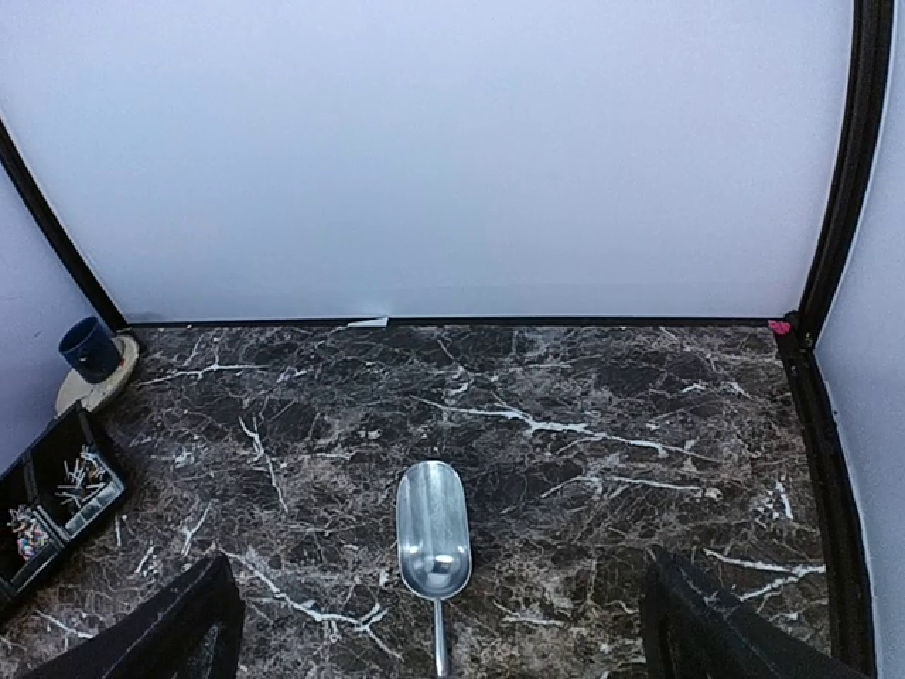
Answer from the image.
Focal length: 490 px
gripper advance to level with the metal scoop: 21 cm
